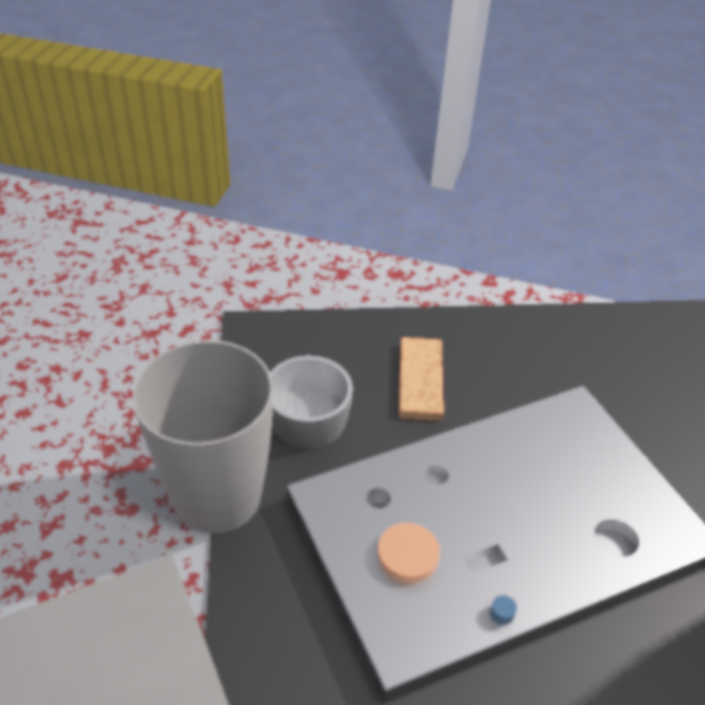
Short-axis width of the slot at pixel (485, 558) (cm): 1.0
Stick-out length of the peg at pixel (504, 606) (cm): 0.8
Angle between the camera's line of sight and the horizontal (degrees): 45
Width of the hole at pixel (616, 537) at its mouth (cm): 2.2
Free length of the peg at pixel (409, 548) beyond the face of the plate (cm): 0.6
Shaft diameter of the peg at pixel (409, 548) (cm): 2.9
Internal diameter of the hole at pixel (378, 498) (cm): 1.3
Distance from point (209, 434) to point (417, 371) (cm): 13.1
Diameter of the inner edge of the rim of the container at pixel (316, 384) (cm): 4.4
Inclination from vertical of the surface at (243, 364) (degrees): 3
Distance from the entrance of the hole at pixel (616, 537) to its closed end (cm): 1.0
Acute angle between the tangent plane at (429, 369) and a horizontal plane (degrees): 0
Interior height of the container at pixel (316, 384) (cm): 2.1
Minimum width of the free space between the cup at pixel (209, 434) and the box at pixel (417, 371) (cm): 8.8
